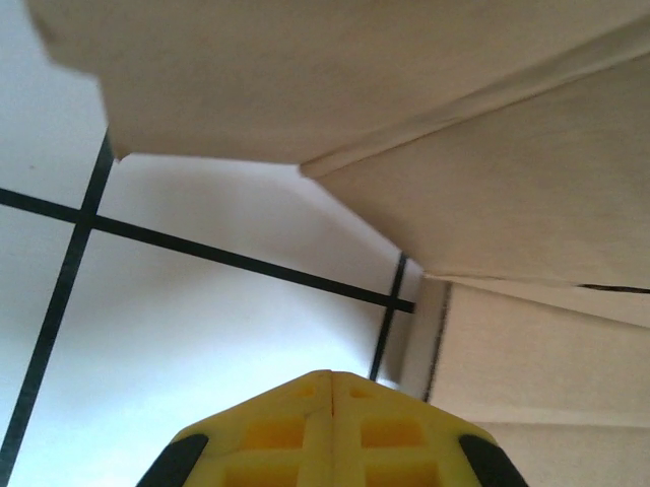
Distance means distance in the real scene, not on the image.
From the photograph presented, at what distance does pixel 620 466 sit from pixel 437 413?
0.652ft

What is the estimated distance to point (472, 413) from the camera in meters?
0.156

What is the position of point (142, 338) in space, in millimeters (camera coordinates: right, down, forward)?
(-51, 26, 112)

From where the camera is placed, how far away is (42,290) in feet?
0.337

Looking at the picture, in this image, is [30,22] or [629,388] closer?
[30,22]

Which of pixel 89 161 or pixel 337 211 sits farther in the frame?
pixel 337 211

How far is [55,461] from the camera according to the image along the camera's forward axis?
0.344 ft

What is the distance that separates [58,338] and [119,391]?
2.1cm

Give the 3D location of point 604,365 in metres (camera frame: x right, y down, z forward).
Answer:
(0.134, 0.057, 0.190)

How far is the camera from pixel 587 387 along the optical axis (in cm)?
18.6

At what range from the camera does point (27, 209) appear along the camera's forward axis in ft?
0.331

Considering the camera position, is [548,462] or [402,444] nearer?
[402,444]

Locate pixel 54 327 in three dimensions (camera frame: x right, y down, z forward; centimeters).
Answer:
(-7.0, 2.1, 10.4)

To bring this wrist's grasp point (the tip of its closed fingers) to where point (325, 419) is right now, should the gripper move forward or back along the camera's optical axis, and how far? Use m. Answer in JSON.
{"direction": "back", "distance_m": 0.025}

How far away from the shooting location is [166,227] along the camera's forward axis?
0.114 meters

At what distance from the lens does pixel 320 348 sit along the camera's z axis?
134 millimetres

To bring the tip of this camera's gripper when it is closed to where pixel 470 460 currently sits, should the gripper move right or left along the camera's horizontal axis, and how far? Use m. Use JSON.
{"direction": "right", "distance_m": 0.020}

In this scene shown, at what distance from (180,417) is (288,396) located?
0.186 ft

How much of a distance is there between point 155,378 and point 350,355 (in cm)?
6.2

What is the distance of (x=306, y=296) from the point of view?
13.1 cm

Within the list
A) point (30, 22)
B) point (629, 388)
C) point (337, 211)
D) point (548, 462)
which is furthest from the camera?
point (629, 388)

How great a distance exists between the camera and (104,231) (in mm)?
108

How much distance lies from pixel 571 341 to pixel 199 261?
0.539ft

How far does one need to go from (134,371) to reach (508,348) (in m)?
0.138

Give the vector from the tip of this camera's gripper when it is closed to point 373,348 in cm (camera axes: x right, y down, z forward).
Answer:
(1.6, 0.2, 4.8)

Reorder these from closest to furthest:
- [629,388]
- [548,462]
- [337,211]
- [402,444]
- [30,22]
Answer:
[402,444] → [30,22] → [337,211] → [548,462] → [629,388]

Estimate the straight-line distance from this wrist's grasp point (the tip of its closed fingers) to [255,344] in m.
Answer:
0.039
